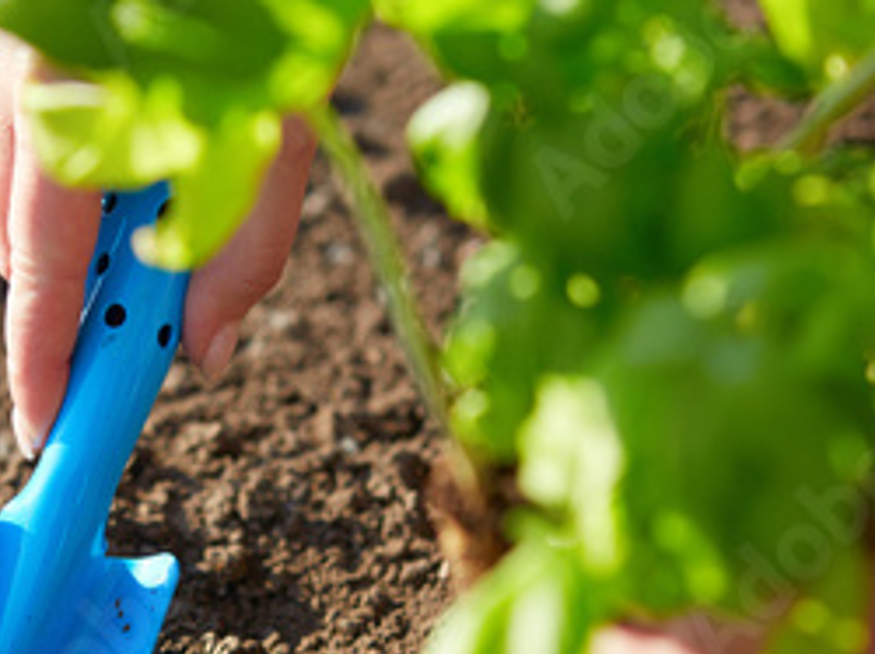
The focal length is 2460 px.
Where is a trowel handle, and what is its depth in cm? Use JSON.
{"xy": [110, 372], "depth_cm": 70.6}
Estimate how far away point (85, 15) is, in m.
0.52
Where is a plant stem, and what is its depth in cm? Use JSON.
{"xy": [393, 278], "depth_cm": 57.1}
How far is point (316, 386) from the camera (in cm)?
85.2
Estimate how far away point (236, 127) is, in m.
0.50
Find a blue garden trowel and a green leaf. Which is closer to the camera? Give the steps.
Blue garden trowel: at (47, 557), depth ≈ 71.0 cm
Green leaf: at (747, 424), depth ≈ 48.4 cm
Depths: 48.4 < 71.0
Answer: green leaf
